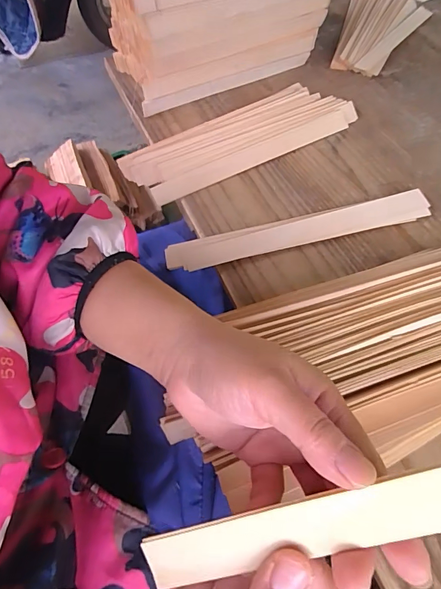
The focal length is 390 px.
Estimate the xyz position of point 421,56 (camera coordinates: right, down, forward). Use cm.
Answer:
(28.9, -34.7, 52.9)

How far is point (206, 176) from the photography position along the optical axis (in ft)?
1.364

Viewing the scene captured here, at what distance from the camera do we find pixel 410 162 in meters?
0.416

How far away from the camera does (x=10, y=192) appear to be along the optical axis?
255 millimetres

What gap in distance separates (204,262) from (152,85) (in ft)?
0.877

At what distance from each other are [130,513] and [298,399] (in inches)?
8.83

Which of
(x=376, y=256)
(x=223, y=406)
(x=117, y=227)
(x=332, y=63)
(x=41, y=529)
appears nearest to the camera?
(x=223, y=406)

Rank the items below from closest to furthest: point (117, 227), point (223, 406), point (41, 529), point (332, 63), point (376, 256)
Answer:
1. point (223, 406)
2. point (117, 227)
3. point (41, 529)
4. point (376, 256)
5. point (332, 63)

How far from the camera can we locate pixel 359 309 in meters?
0.302

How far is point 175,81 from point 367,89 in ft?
0.836

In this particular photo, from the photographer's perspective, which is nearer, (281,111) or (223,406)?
(223,406)

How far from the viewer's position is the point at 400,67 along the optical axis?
1.691 ft

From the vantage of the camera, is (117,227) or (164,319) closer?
(164,319)

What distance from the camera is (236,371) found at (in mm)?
187

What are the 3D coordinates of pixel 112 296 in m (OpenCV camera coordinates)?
(-0.067, -0.001, 0.238)

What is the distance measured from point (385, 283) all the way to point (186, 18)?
0.362 metres

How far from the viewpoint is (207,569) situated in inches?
7.15

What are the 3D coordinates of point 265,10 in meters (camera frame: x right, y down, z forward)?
(0.055, -0.350, 0.444)

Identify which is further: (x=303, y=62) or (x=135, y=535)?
(x=303, y=62)

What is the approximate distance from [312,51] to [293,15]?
72 millimetres

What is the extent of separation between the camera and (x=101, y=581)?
0.311 m

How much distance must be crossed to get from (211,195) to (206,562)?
0.323 metres

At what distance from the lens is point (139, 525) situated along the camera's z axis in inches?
12.93
